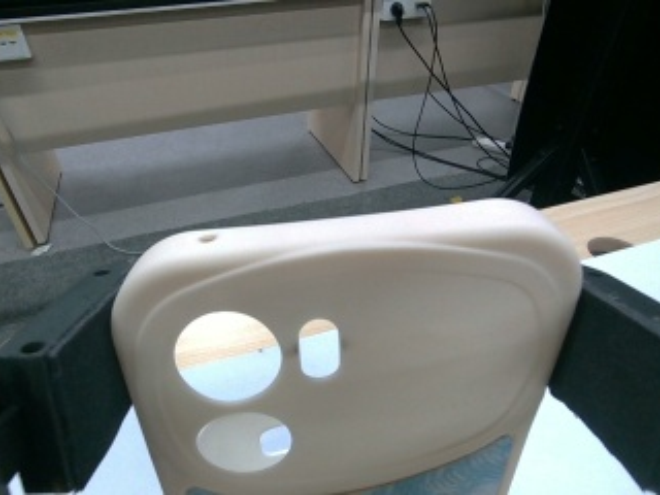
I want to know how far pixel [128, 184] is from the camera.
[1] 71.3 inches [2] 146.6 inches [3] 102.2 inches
[1]

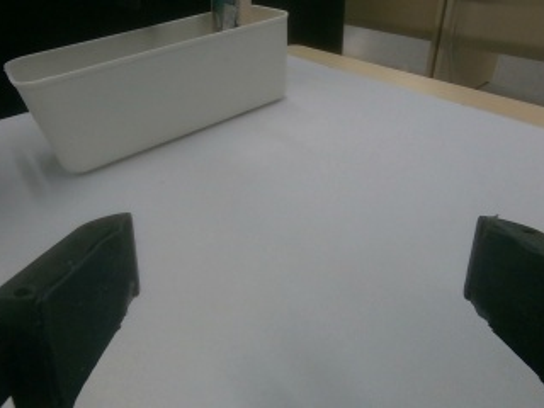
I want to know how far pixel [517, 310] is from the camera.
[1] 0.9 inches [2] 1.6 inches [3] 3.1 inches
[3]

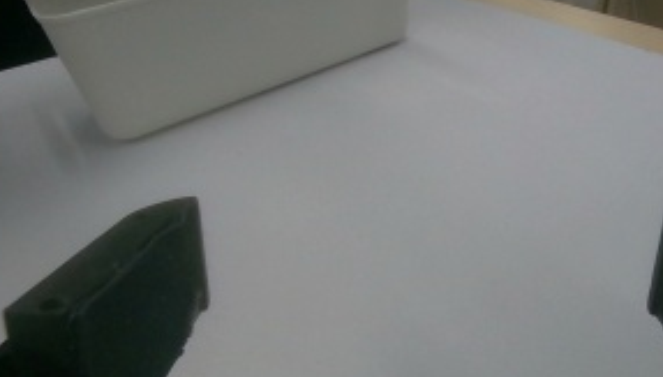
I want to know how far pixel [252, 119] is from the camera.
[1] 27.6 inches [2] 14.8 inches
[2]

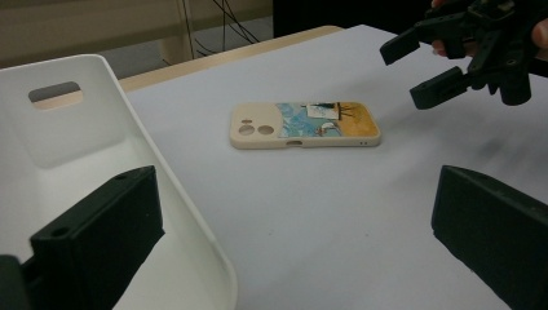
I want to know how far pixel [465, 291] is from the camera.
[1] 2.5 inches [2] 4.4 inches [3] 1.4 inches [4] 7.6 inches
[4]

